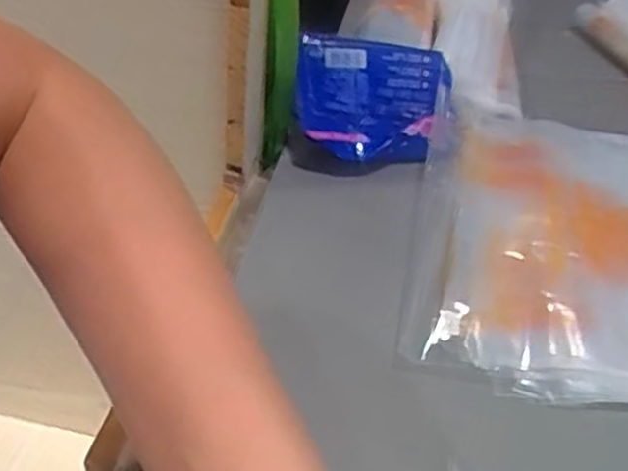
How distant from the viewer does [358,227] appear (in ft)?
1.918

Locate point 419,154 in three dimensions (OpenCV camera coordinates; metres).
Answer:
(0.083, -0.064, 0.612)

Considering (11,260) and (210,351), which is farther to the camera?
(11,260)

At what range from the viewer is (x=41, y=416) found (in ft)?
2.818

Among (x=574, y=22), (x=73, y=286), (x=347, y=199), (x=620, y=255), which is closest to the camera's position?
(x=73, y=286)

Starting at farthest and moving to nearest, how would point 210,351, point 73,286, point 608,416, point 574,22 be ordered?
point 574,22
point 608,416
point 73,286
point 210,351

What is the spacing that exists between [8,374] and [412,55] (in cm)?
54.5

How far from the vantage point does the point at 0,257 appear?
0.736 meters

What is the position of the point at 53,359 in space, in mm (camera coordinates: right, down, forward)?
(-272, 129, 794)

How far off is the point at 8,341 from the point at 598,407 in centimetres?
60.4

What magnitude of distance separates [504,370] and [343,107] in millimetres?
259

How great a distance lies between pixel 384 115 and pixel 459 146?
0.219 ft

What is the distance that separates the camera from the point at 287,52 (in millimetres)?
604

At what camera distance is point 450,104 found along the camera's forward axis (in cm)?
63.5

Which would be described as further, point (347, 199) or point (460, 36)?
point (460, 36)

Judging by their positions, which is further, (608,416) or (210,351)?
(608,416)

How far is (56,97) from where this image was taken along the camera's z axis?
310mm

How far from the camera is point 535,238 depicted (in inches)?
21.38

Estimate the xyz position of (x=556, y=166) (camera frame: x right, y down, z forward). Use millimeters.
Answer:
(192, -55, 614)

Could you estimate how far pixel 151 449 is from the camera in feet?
0.849

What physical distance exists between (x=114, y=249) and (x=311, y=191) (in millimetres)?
335

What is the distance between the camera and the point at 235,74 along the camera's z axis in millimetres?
542

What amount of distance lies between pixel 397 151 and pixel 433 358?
216 millimetres
